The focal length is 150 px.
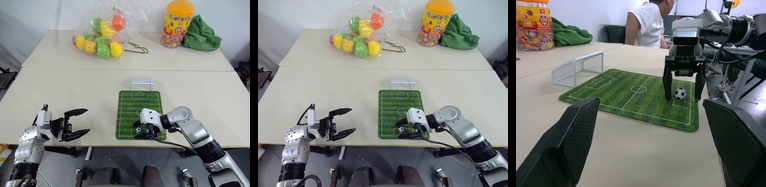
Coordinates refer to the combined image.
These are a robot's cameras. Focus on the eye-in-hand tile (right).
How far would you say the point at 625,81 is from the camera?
1.162ft

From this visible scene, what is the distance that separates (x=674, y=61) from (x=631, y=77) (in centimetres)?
13.2

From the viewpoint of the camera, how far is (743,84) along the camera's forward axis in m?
1.371

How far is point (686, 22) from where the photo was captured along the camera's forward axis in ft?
0.851

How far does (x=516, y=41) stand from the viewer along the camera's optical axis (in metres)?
0.572

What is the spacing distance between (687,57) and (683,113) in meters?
0.103

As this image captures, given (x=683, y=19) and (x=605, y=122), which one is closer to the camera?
(x=605, y=122)

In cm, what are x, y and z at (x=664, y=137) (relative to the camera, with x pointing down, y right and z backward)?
(5.4, 2.9, -19.0)

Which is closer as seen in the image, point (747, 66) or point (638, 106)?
point (638, 106)

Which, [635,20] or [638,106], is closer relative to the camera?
[638,106]

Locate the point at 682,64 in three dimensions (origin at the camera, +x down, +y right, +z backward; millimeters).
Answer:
(-54, 77, -281)

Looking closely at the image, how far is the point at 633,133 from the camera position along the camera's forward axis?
19.5 cm

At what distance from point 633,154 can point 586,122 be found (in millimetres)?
101

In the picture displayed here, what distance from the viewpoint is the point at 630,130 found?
0.199 meters

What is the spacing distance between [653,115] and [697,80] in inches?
4.39

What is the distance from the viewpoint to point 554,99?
0.857ft

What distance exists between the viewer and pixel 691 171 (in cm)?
14.9

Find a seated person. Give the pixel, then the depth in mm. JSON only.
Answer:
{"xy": [649, 23], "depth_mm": 1097}
